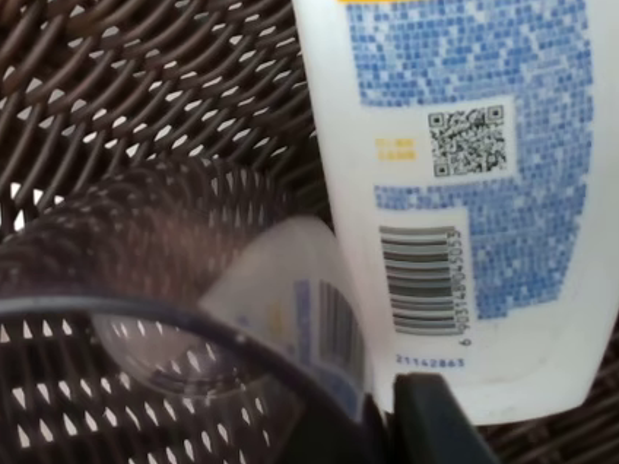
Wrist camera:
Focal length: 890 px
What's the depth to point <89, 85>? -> around 194mm
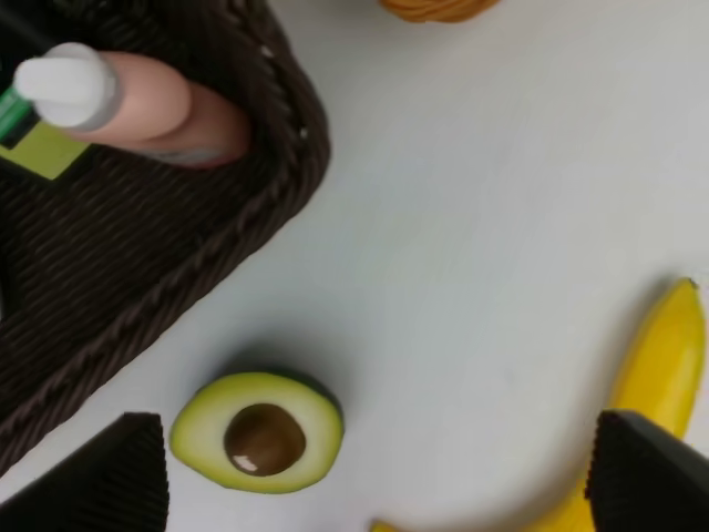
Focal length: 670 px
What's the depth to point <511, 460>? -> around 331mm
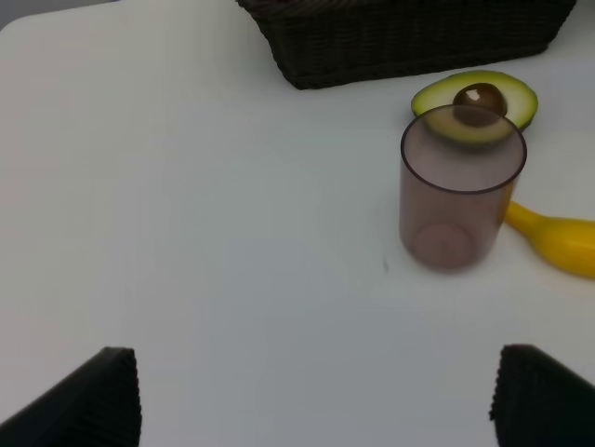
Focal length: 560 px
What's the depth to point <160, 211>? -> around 414mm
